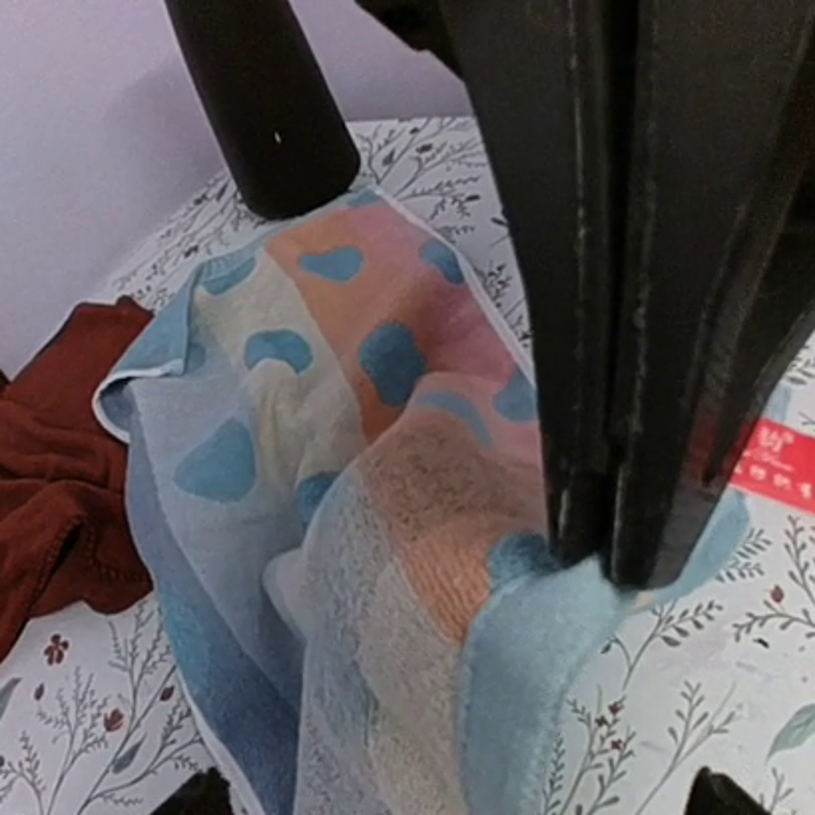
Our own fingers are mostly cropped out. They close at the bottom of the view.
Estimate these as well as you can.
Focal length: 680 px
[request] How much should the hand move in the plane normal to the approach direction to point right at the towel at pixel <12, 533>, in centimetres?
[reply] 21.0 centimetres left, 5.8 centimetres down.
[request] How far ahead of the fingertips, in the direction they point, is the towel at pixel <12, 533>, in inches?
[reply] 6.7 inches.
